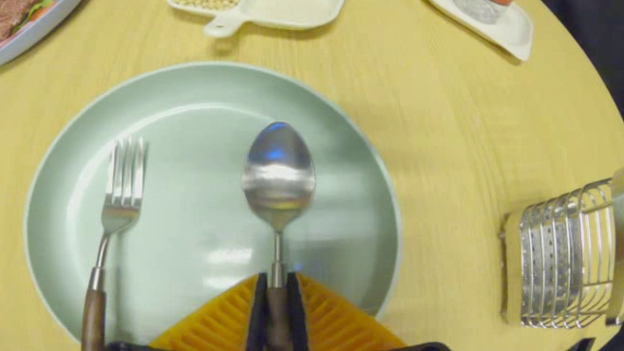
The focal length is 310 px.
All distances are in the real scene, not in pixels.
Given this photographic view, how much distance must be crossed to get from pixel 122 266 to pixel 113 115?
104mm

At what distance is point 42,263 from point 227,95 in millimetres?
165

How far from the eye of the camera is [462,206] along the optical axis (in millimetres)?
187

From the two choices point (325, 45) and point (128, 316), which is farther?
point (325, 45)

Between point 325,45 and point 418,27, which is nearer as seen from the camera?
point 325,45

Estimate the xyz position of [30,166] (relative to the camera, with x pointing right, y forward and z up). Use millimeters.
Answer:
(-205, 153, 0)

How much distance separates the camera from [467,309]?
162mm

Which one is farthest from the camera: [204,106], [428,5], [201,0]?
[428,5]

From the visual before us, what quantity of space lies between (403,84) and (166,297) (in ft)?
0.74

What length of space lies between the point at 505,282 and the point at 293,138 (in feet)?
0.61

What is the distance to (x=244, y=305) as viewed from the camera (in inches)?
4.48

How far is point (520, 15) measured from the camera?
0.891ft

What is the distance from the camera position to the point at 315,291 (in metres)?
0.13

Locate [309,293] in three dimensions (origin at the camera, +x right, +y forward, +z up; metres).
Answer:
(0.000, 0.127, -0.060)

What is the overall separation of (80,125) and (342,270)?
0.580 ft

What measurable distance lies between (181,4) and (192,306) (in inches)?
10.18

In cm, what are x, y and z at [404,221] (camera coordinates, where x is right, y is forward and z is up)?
(5.6, 17.9, -3.3)

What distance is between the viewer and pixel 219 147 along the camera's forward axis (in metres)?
0.17

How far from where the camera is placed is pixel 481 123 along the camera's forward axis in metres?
0.21

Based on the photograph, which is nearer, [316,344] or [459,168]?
[316,344]

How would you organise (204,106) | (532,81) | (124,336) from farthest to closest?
(532,81), (204,106), (124,336)

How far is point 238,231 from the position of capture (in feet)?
0.52

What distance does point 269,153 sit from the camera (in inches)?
6.43
